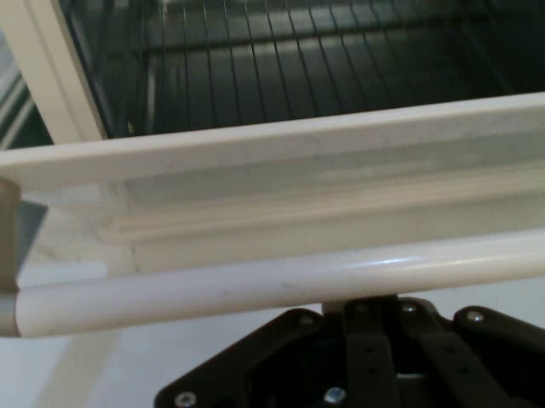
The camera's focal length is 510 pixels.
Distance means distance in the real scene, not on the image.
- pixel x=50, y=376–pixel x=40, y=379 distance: 0.7 centimetres
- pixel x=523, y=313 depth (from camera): 38.1 centimetres
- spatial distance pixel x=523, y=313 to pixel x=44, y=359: 35.2 centimetres
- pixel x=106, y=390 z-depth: 36.2 centimetres
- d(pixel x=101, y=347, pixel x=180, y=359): 6.1 centimetres
